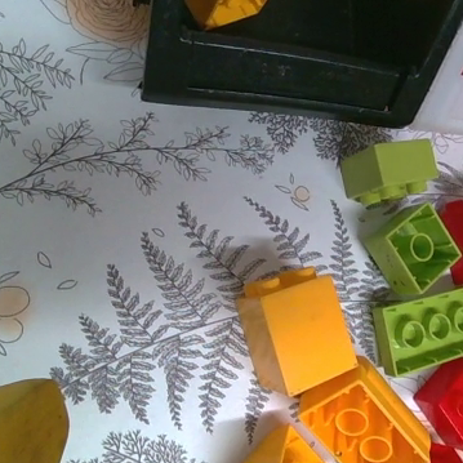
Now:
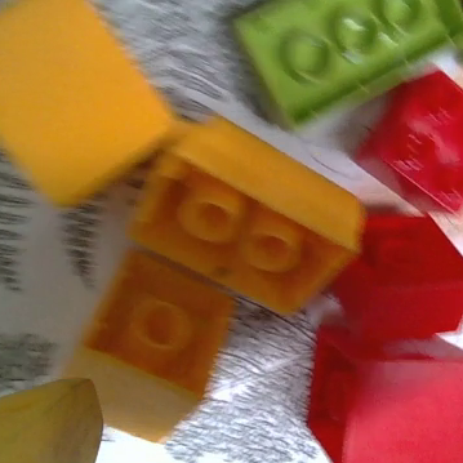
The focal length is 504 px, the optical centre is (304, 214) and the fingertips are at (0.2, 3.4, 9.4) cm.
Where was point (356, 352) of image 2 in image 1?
out of view
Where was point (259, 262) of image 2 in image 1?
[366, 455]
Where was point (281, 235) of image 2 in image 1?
[387, 441]
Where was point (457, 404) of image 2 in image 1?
out of view
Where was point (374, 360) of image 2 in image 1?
out of view
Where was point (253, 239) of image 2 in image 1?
[369, 439]
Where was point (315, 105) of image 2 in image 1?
[409, 363]
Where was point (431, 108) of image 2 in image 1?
out of view
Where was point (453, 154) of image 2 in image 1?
out of view
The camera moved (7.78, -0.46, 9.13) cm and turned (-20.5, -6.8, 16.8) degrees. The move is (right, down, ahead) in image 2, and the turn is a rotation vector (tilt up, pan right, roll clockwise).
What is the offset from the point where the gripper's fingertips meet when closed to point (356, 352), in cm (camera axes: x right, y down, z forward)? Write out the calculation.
Same point in image 1: out of view, so can't triangulate
Depth ≈ 13.0 cm
Right of the camera = (x − centre x) × depth ÷ focal length = (356 − 304) × 13.0 ÷ 504 = 1.3 cm
Down from the camera = (y − centre y) × depth ÷ focal length = (352 − 214) × 13.0 ÷ 504 = 3.6 cm
From the fingertips = (right, down, depth) − fingertips = (1.3, 3.6, 13.0) − (0.2, 3.4, 9.4) = (1.1, 0.2, 3.6) cm
Is that point where the fingertips would close? no
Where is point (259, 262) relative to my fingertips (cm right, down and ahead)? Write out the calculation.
Same point in image 1: (366, 455)
Lens distortion: small
Corrected for the turn = (366, 455) rotated by (20.5, 6.8, -16.8) degrees = (457, 230)
Disparity in x = 457 − 259 = 198 px
Pixels from centre = 457 − 304 = 153 px
Depth = (focal length × move right − pixels from centre × move ahead) ÷ disparity = (504 × 7.78 − 153 × 9.13) ÷ 198 = (3921.12 − 1396.89) ÷ 198 = 2524.23 ÷ 198 = 12.7 cm
Right of the camera = (x − centre x) × depth ÷ focal length = (259 − 304) × 12.7 ÷ 504 = -1.1 cm
Down from the camera = (y − centre y) × depth ÷ focal length = (262 − 214) × 12.7 ÷ 504 = 1.2 cm
From the fingertips = (right, down, depth) − fingertips = (-1.1, 1.2, 12.7) − (0.2, 3.4, 9.4) = (-1.3, -2.2, 3.3) cm
Is that point where the fingertips would close? no
